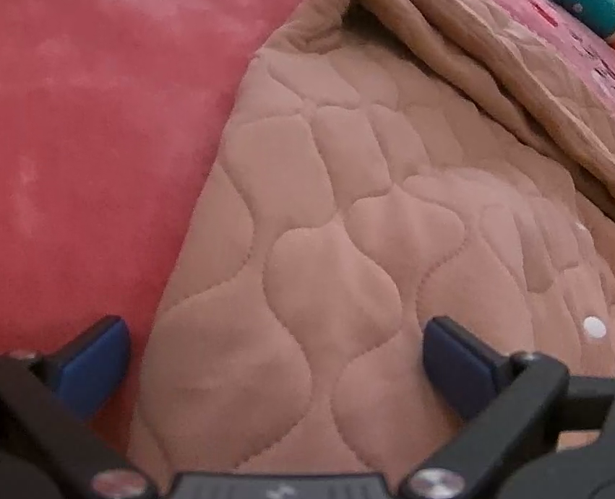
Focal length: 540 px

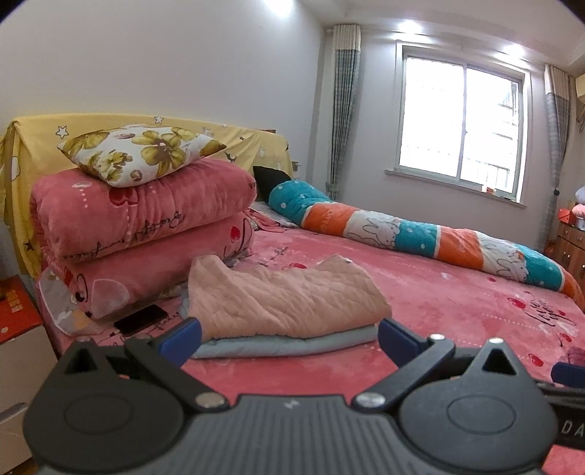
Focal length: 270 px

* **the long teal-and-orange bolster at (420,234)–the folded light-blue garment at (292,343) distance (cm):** 94.5
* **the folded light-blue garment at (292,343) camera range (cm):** 51.9
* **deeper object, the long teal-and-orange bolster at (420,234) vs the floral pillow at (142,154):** long teal-and-orange bolster
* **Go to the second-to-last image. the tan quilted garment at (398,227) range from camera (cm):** 18.8
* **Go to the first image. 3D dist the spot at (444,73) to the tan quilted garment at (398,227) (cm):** 18.2
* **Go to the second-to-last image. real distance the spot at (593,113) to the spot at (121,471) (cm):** 45.7
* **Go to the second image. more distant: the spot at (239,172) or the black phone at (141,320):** spot at (239,172)
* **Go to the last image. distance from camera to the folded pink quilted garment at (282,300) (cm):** 57.3
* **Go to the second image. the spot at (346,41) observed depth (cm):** 209.8
